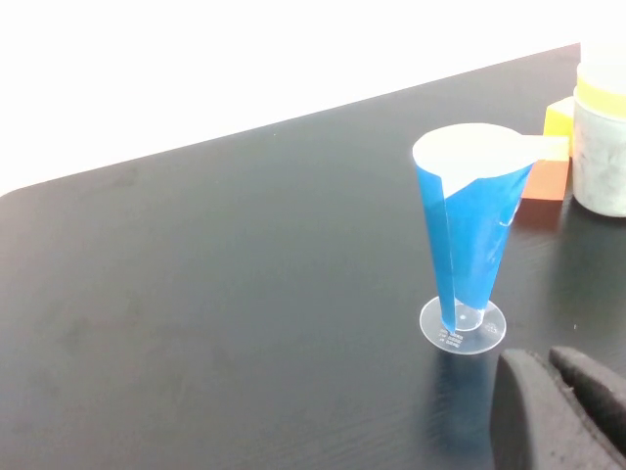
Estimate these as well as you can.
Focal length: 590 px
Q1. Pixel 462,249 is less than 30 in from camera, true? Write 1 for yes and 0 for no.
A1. 1

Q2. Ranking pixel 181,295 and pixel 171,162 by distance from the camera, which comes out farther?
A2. Pixel 171,162

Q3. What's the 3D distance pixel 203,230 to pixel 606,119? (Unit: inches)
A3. 12.7 in

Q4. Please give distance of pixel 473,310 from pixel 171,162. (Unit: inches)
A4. 14.8 in

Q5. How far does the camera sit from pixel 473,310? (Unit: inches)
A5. 14.4 in

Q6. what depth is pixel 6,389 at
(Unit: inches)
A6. 15.3 in

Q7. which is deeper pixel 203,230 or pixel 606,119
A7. Pixel 203,230

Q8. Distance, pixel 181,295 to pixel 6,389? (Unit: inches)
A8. 5.0 in

